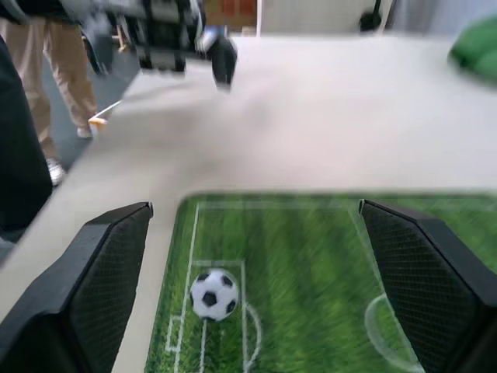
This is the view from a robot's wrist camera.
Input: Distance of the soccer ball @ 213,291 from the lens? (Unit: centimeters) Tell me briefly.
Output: The soccer ball @ 213,291 has a depth from the camera of 16.0 centimeters.
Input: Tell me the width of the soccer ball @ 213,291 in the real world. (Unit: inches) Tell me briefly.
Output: To grasp the soccer ball @ 213,291, the gripper must open about 1.0 inches.
